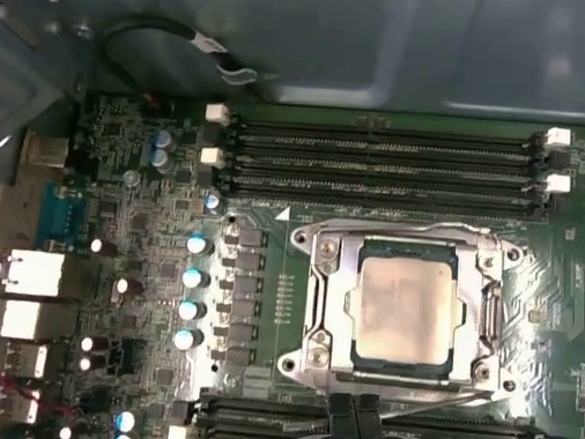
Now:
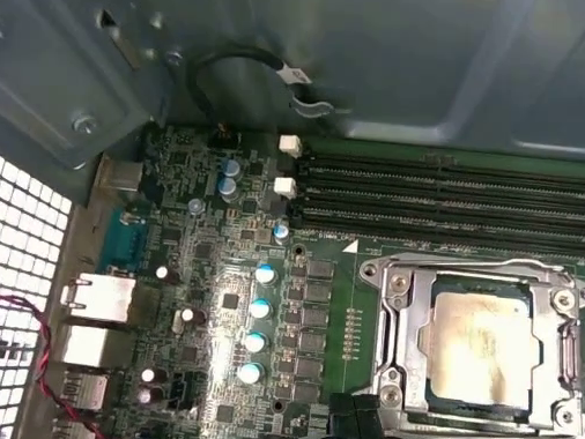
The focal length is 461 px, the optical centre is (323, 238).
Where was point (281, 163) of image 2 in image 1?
[207, 133]
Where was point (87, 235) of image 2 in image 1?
[17, 212]
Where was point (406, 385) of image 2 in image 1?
[333, 346]
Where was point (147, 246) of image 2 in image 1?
[85, 219]
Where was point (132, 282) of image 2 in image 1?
[61, 257]
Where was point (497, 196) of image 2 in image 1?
[428, 159]
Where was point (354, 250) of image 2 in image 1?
[286, 217]
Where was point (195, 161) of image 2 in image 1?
[130, 131]
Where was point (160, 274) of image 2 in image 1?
[94, 247]
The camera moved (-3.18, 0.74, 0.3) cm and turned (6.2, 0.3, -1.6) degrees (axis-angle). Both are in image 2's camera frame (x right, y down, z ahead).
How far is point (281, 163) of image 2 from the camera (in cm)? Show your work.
In image 1: (207, 133)
Lens distortion: small
Without the rotation = (207, 133) rotated by (-6.2, -0.3, 1.6) degrees = (209, 181)
Parallax in x = 209 - 281 = -72 px
Pixels from centre = 209 - 323 = -114 px
Depth = (focal length · move right - pixels from centre · move ahead) / parallax = (461 · (-3.18) - (-114) · 0.3) / (-72) = (-1465.98 - (-34.2)) / (-72) = -1431.78 / (-72) = 19.9 cm
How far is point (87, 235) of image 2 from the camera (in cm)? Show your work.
In image 1: (17, 212)
Lens distortion: small
Without the rotation = (17, 212) rotated by (-6.2, -0.3, 1.6) degrees = (14, 253)
Parallax in x = 14 - 87 = -73 px
Pixels from centre = 14 - 323 = -309 px
Depth = (focal length · move right - pixels from centre · move ahead) / parallax = (461 · (-3.18) - (-309) · 0.3) / (-73) = (-1465.98 - (-92.7)) / (-73) = -1373.28 / (-73) = 18.8 cm
